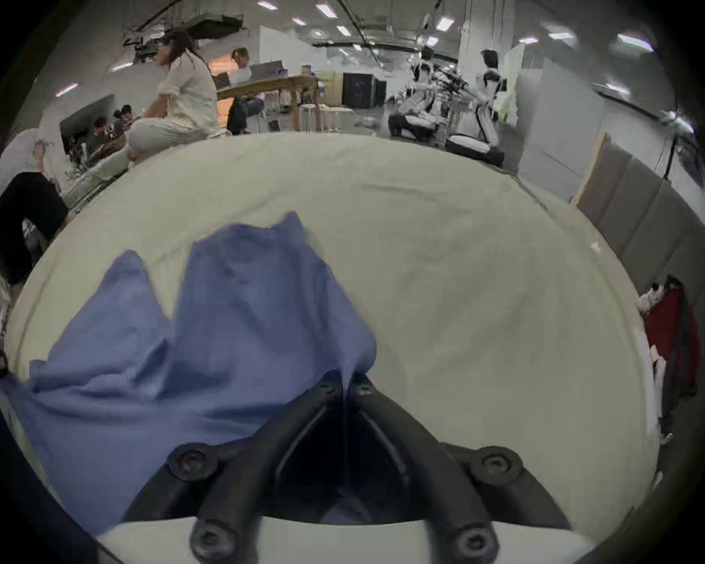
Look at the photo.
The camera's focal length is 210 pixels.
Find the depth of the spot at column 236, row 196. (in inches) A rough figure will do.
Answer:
It's 11 in away.
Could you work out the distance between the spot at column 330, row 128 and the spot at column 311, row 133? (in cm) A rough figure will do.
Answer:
155 cm
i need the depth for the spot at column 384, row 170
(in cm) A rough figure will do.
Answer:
The camera is 38 cm from the spot at column 384, row 170.
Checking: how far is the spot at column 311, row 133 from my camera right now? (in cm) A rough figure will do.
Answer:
Roughly 59 cm.
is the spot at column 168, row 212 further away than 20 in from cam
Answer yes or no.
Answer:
No
